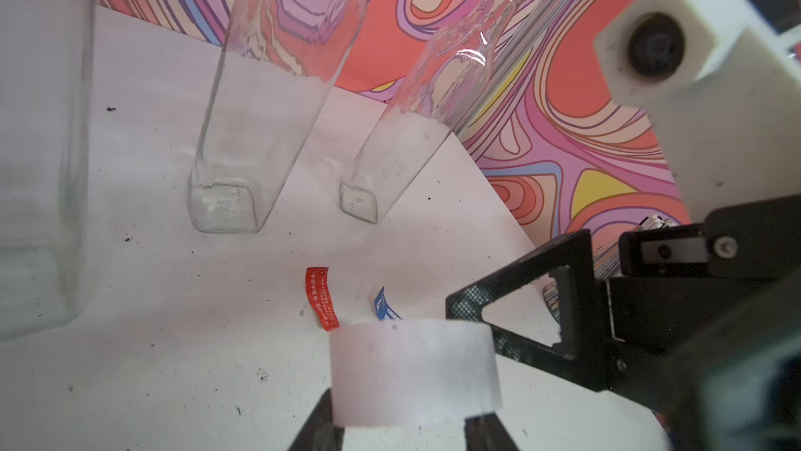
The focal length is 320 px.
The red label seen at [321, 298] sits 0.195 m from the gripper's fingertips.
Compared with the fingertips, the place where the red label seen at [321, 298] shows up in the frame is higher.
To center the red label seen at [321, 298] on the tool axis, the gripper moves 0.067 m left and 0.092 m down.
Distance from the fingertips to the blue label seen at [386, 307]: 0.218 m.
